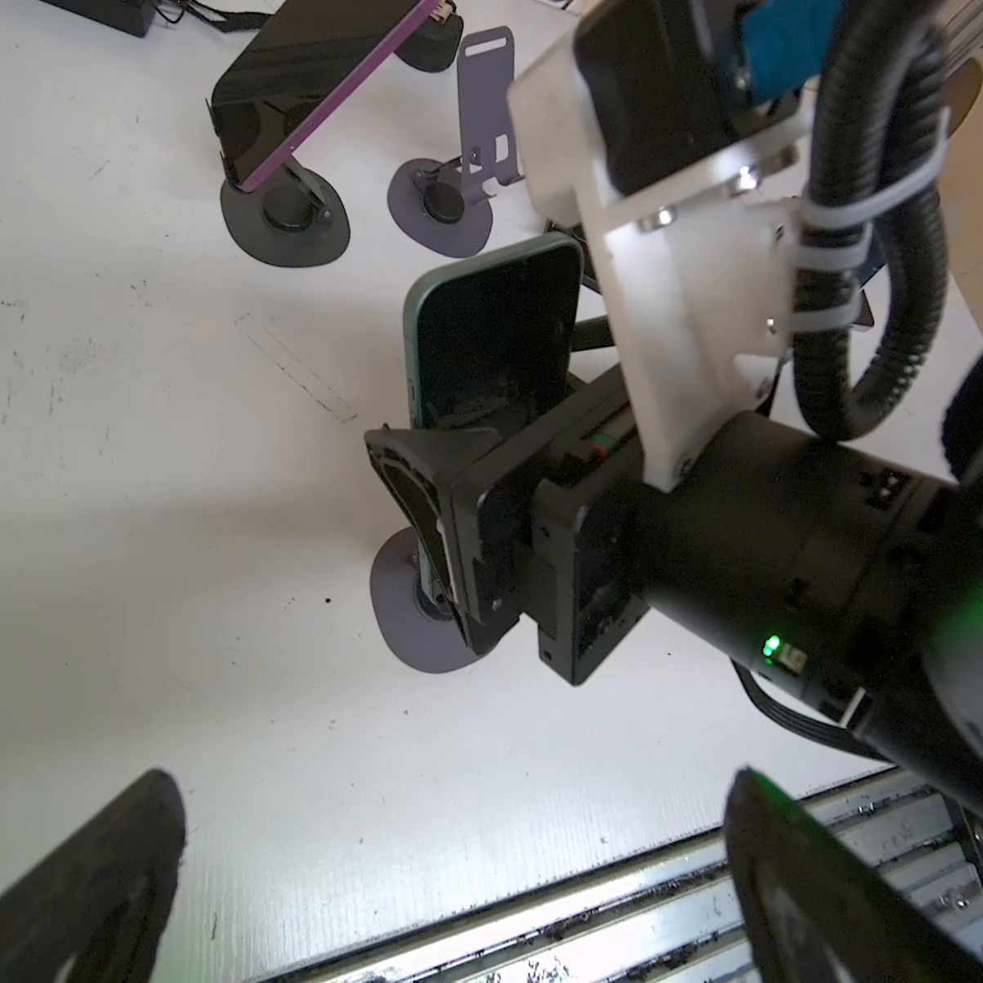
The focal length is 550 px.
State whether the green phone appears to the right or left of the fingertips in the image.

Right

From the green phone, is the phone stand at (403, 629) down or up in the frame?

Down

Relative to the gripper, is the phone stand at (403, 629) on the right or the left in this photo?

Left

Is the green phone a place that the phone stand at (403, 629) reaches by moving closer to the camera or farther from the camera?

Closer

